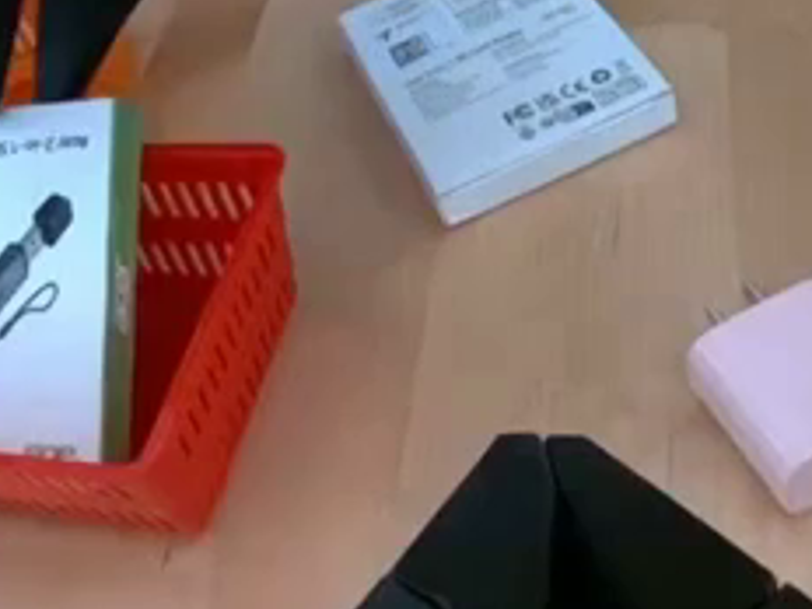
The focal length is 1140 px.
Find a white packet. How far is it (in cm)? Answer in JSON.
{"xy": [5, 281], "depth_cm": 32.2}
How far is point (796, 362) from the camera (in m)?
0.281
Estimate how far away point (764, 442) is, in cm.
27.4
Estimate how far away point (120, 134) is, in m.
0.336
